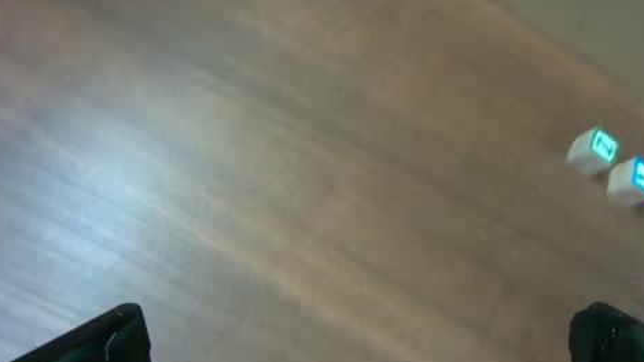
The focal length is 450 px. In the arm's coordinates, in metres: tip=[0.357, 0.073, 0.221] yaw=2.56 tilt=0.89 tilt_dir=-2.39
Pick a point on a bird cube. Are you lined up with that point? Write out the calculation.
Bird cube: at (593, 152)
Spot straight below the gripper: (268, 348)
Error right in the image ≈ 0.285 m
Error up in the image ≈ 0.178 m
Image right, in the arm's axes = (cos(yaw), sin(yaw)) = (cos(2.56), sin(2.56)) = (-0.836, 0.549)
Image up, in the arm's axes = (-sin(yaw), cos(yaw)) = (-0.549, -0.836)
Move = error right × image right + error up × image up = 0.285 × (-0.836, 0.549) + 0.178 × (-0.549, -0.836) = (-0.336, 0.008) m
Goal = tip + move = (0.357, 0.073) + (-0.336, 0.008) = (0.021, 0.081) m
Distance to move = √((-0.336)² + 0.008²) = 0.336 m
Lined up (within 0.02 m)? 0.336 ≥ 0.02, so no
